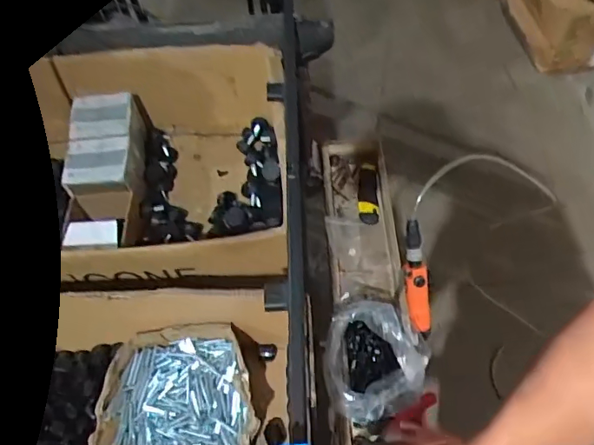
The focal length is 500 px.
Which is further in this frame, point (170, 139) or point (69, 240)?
point (170, 139)

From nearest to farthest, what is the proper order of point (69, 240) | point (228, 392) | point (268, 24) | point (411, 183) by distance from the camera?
point (228, 392), point (69, 240), point (268, 24), point (411, 183)

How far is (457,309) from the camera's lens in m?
1.385

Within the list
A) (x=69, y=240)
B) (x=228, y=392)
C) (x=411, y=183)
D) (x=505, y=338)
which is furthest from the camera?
(x=411, y=183)

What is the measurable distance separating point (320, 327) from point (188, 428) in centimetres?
53.0

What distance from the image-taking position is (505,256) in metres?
1.976

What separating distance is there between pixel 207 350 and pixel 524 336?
3.655 feet

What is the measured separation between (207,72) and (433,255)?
1.328 meters

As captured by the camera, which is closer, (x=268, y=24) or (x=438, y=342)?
(x=268, y=24)

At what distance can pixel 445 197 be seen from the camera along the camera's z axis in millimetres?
1759

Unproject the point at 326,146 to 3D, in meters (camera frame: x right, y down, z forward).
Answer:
(0.062, -0.161, 1.070)

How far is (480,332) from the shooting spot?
139.2 cm

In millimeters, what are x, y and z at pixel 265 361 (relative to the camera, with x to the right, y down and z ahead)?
(-40, 177, 643)

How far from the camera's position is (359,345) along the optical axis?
0.822 meters

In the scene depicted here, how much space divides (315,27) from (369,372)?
547 mm

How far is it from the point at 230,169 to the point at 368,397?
40.8cm

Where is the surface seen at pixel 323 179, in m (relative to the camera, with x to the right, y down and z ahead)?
(0.053, -0.086, 1.008)

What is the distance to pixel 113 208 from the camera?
0.751m

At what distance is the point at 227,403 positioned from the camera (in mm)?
580

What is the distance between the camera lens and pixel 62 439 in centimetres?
61.2

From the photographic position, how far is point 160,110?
0.885m

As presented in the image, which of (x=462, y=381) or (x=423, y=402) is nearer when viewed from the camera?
(x=423, y=402)

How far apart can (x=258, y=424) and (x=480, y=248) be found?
1.603 metres
